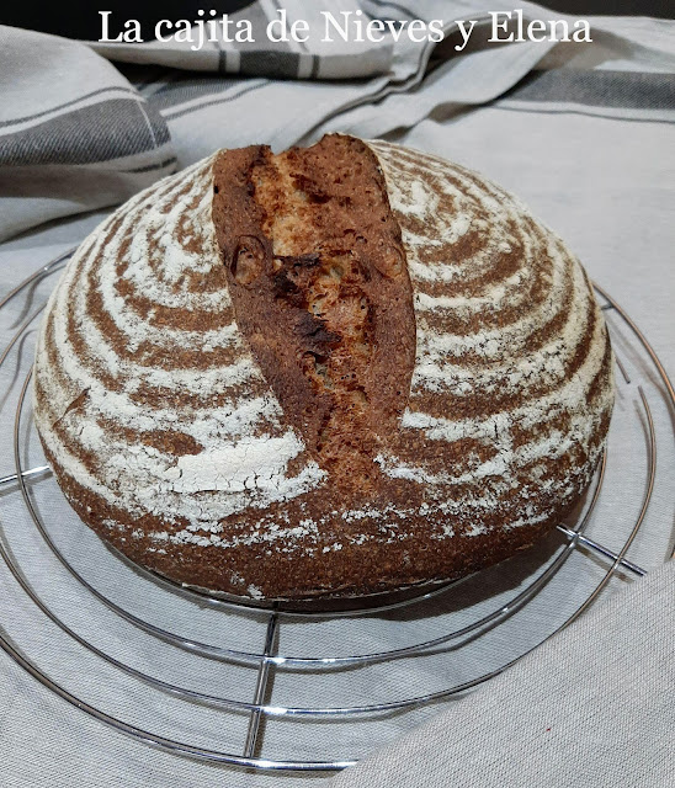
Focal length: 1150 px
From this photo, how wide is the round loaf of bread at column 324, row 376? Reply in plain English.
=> Somewhere near 225 mm.
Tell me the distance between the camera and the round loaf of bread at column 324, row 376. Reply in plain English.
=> Somewhere near 454 mm.
